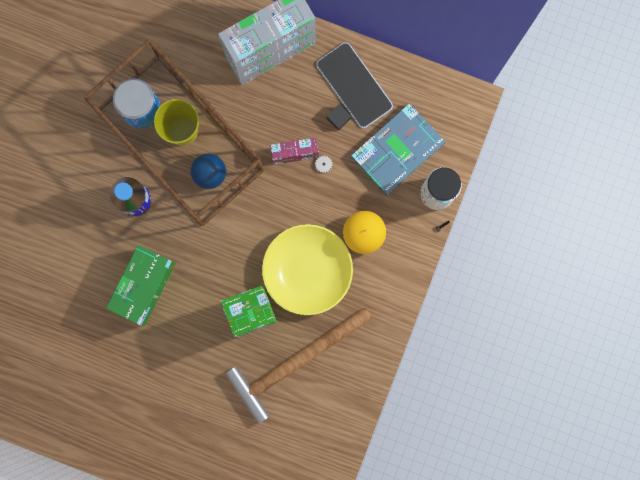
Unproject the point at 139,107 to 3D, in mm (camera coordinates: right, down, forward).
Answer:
(-325, -239, 2307)

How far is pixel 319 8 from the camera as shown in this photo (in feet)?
9.860

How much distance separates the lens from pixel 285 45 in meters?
2.308

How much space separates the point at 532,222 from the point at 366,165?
82.8 cm

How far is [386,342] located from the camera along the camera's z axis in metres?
2.383

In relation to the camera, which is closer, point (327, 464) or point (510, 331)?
point (327, 464)

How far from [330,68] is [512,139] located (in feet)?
2.703

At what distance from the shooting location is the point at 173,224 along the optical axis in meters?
2.401

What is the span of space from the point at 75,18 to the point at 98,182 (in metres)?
0.317

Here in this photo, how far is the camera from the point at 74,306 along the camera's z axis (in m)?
2.389

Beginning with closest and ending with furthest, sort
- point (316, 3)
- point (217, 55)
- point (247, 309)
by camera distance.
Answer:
point (247, 309) → point (217, 55) → point (316, 3)

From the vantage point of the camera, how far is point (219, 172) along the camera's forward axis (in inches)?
92.55

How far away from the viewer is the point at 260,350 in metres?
2.382

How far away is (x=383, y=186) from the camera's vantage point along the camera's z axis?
7.810 ft

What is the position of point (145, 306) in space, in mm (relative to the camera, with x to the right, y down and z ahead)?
(-316, 120, 2315)

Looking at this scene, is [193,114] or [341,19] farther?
[341,19]

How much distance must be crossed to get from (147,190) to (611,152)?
1261mm
